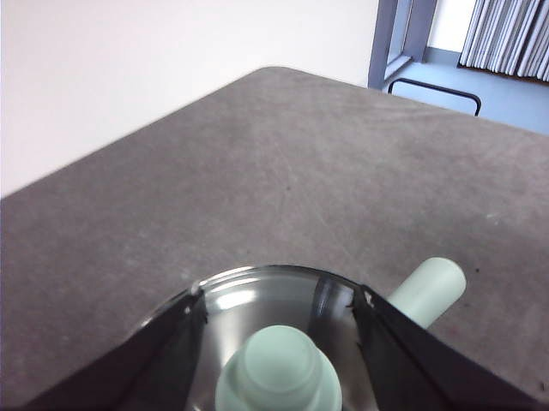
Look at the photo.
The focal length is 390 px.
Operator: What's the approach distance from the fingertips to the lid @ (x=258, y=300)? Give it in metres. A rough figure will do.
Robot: 0.09 metres
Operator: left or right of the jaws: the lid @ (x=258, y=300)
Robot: left
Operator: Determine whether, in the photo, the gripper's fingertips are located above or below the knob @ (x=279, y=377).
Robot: above
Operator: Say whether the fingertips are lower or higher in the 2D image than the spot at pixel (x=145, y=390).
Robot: higher
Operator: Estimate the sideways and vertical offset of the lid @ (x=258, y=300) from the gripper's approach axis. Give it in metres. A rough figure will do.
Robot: left 0.01 metres, down 0.06 metres
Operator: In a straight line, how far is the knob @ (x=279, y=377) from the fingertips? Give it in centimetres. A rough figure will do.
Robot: 4 centimetres
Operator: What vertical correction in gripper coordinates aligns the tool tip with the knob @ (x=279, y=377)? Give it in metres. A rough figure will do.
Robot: down 0.04 metres
